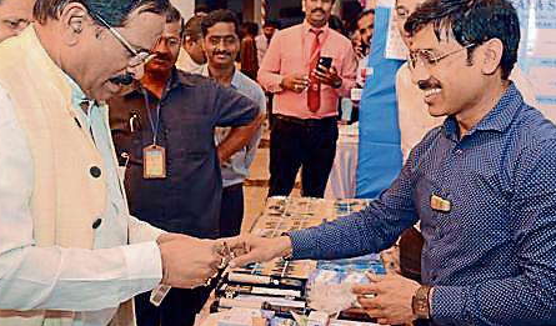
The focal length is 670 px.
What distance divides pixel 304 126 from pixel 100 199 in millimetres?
3140

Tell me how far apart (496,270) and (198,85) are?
152cm

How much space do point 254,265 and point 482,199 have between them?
84 centimetres

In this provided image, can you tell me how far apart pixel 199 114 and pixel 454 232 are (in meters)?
1.36

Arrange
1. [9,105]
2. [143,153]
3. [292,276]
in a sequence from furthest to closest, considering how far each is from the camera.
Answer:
[143,153] → [292,276] → [9,105]

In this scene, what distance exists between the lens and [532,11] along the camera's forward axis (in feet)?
10.2

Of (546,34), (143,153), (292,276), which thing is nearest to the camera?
(292,276)

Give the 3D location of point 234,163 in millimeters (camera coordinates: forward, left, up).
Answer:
(3452, 225, 0)

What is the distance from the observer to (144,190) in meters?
2.56

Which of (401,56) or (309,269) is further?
(401,56)

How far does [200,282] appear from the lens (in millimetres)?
1435

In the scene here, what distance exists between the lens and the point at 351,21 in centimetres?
887

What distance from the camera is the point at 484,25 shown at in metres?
1.48

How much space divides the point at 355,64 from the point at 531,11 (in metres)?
1.70

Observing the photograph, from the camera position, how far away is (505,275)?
1.48 metres

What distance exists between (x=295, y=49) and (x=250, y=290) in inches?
111

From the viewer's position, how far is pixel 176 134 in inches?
101

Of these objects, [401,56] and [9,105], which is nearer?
[9,105]

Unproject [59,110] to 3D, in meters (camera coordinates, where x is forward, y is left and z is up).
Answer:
(1.25, 0.41, 0.10)

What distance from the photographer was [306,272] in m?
2.04

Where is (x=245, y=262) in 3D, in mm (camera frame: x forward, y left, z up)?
(1870, 91, -279)

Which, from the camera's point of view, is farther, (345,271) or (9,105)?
(345,271)

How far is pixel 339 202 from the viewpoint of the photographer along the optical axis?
2.99m
